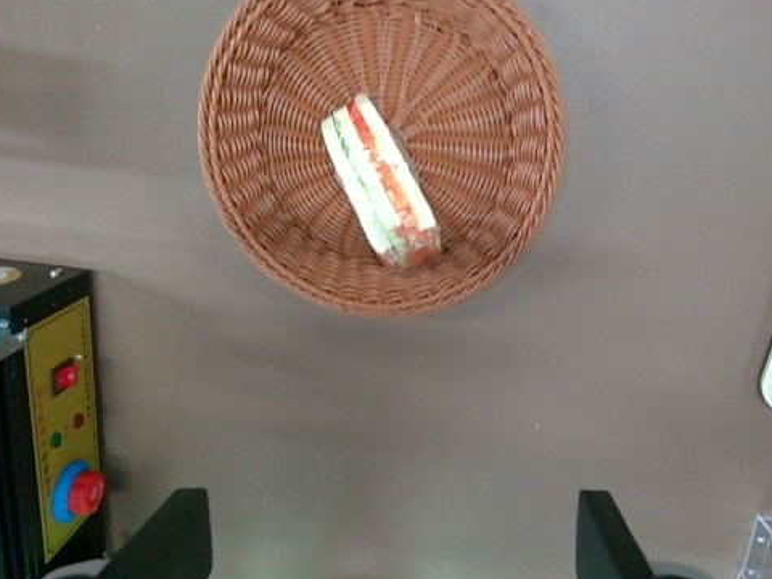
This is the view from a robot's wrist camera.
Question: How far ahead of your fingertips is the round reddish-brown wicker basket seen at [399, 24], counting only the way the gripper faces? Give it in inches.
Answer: 15.5 in

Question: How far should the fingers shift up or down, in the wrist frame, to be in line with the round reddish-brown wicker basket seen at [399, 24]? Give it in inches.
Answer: up: 8.6 in

